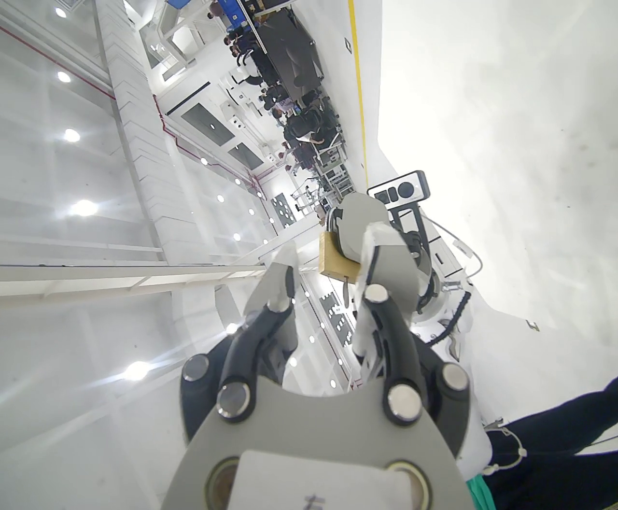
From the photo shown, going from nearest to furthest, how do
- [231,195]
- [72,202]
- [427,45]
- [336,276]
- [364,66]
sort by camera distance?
[336,276]
[427,45]
[364,66]
[72,202]
[231,195]

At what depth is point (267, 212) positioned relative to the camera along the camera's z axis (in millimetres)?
7587

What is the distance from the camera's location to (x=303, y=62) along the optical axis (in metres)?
3.57

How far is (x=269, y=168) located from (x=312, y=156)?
281.1 cm

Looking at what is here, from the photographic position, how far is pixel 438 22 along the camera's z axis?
0.916 ft

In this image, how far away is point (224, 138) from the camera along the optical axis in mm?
6105

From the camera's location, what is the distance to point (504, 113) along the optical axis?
26.7cm

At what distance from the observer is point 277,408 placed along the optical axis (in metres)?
0.06

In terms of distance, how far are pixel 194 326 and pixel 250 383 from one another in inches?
159.81

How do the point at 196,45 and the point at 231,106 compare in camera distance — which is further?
the point at 231,106

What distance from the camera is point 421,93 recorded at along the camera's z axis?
402 millimetres

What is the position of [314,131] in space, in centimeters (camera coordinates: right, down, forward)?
(-6.1, -214.8, 460.0)

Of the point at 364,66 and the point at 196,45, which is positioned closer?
the point at 364,66

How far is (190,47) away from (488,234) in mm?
6098

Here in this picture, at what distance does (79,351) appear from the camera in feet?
6.74

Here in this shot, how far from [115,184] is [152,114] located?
1764 millimetres

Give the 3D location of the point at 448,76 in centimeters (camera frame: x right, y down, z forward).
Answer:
(18.1, -22.7, 31.9)

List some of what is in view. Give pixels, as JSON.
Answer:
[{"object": "key", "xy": [345, 288]}]
